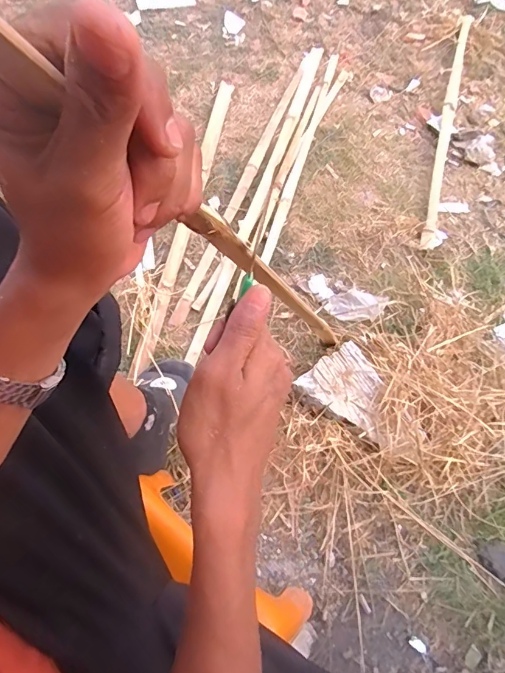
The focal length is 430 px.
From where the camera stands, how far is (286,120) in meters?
1.013

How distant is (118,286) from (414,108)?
87.6cm

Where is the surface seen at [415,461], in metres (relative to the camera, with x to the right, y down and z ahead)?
(0.265, 0.202, 0.690)

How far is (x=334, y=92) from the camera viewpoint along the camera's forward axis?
1095 mm

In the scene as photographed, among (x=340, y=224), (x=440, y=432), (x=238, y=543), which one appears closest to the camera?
(x=238, y=543)

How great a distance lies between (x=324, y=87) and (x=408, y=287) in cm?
59.7

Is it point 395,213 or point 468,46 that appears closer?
point 395,213

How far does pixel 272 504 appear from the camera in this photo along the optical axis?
2.274 ft

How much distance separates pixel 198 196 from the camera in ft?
0.606

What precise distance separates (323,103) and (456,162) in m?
0.356

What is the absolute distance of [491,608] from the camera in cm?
62.6

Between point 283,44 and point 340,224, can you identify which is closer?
point 340,224

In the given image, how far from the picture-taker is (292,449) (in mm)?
714

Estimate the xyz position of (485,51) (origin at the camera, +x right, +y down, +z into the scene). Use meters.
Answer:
(0.633, -0.773, 1.156)

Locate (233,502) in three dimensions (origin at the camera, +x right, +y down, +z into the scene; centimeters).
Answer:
(-1.0, 9.1, 23.2)

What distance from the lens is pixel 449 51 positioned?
1.151 meters

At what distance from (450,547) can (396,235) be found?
605 millimetres

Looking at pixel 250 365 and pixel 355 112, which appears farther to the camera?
pixel 355 112

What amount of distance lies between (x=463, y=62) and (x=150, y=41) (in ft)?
2.804

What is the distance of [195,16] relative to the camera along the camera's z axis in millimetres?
1242

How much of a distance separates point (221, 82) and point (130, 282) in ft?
2.083

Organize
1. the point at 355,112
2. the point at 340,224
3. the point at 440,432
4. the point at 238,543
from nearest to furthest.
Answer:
the point at 238,543 → the point at 440,432 → the point at 340,224 → the point at 355,112

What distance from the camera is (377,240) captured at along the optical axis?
3.022 feet
